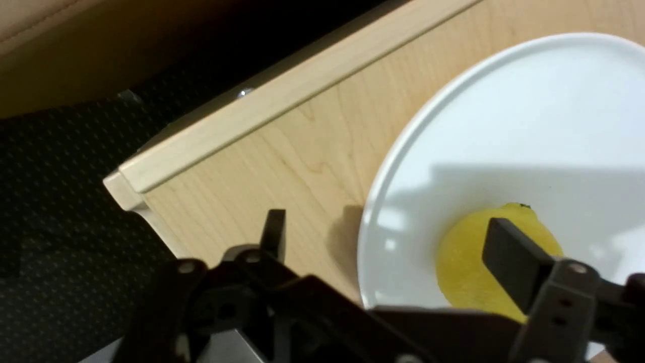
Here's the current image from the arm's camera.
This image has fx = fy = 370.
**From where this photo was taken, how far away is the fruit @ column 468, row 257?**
Approximately 8.0 in.

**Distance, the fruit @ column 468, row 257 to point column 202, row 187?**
Approximately 6.0 in.

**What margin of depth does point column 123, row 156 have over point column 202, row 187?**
Approximately 26.3 in.

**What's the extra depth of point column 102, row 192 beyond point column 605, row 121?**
Approximately 25.7 in.

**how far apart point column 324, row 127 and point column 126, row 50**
Approximately 11.5 in.

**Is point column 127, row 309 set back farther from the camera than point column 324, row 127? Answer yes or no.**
Yes.

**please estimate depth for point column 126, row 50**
Approximately 15.3 in.

